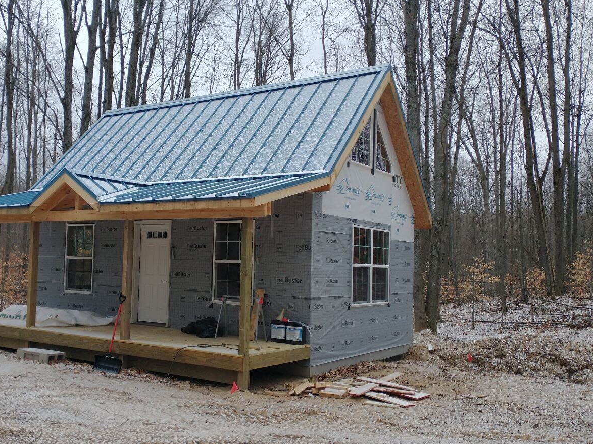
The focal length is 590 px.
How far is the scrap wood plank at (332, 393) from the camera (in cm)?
807.8
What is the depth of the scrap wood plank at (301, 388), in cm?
830.5
